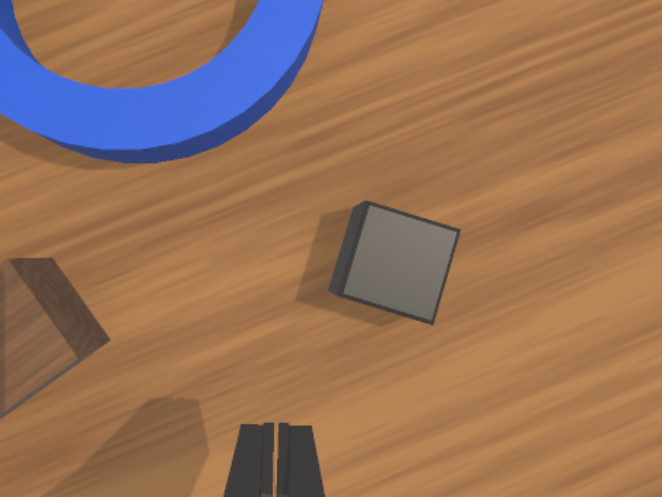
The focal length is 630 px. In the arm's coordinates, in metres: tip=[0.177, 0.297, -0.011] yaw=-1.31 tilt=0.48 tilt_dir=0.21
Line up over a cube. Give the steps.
Cube: at (394, 261)
Where the gripper would land: (271, 387)
Gap right in the image ≈ 0.030 m
Gap up in the image ≈ 0.038 m
Image right, in the arm's axes = (cos(yaw), sin(yaw)) = (cos(-1.31), sin(-1.31)) = (0.258, -0.966)
Image up, in the arm's axes = (-sin(yaw), cos(yaw)) = (0.966, 0.258)
Move = gap right × image right + gap up × image up = 0.030 × (0.258, -0.966) + 0.038 × (0.966, 0.258) = (0.044, -0.019) m
New position = tip + move = (0.177, 0.297) + (0.044, -0.019) = (0.221, 0.278) m
Length of the move = √(0.044² + (-0.019)²) = 0.048 m
Lined up to begin with (within 0.02 m)? 0.048 ≥ 0.02, so no
